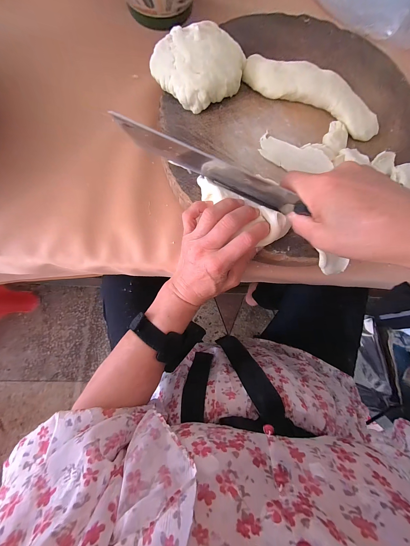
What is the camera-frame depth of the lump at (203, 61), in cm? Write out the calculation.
Edge pixels: (170, 30), (235, 94)
Physical size across the view ≈ 11.4 cm
Apparent size = √((235 - 170)² + (94 - 30)²) = 91 px
Focal length ≈ 210 px
Distance from the camera = focal length × physical size / apparent size = 210 × 11.4 / 91 = 26.3 cm
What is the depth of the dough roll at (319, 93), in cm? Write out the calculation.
Edge pixels: (246, 59), (378, 122)
Physical size across the view ≈ 18.8 cm
Apparent size = √((378 - 246)² + (122 - 59)²) = 146 px
Distance from the camera = focal length × physical size / apparent size = 210 × 18.8 / 146 = 27.0 cm
